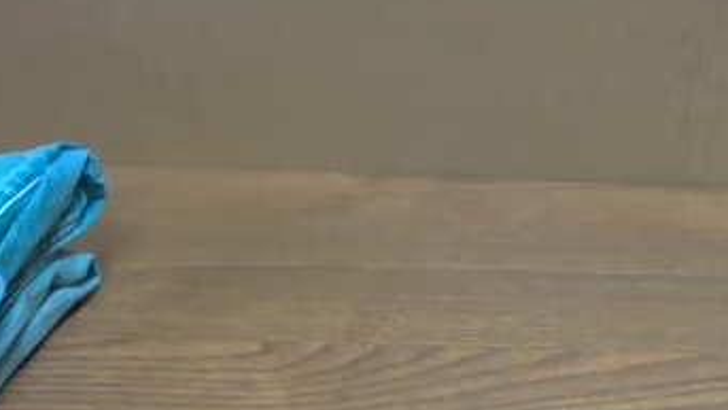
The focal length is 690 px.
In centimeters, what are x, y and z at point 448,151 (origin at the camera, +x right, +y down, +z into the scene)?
(7.7, -4.7, 61.8)

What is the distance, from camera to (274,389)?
14.39 inches

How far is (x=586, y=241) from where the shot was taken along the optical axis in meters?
0.51

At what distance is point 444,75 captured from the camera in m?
0.59

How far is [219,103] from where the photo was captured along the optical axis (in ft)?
2.03

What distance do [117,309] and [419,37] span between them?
31.2 centimetres

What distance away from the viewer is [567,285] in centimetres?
45.1

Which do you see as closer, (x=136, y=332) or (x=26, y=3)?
(x=136, y=332)

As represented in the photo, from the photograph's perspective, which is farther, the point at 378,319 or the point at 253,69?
the point at 253,69

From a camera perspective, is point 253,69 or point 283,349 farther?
point 253,69

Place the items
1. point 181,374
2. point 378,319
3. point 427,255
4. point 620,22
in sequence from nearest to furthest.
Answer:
point 181,374 → point 378,319 → point 427,255 → point 620,22

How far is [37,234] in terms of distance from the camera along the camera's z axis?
383 millimetres

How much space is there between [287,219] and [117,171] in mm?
180

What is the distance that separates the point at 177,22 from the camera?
0.59 meters

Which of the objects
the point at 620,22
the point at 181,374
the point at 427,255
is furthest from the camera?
the point at 620,22

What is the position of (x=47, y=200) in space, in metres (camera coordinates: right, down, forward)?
(-0.164, -0.001, 0.391)

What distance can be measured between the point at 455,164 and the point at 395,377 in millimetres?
290

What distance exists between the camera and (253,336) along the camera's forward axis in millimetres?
408

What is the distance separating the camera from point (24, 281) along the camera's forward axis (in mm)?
383

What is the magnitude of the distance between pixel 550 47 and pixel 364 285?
26.6 centimetres

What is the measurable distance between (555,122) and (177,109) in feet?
1.06

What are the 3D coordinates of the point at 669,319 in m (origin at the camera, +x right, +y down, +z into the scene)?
(0.194, 0.072, 0.411)

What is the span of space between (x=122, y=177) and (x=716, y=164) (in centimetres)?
52.3
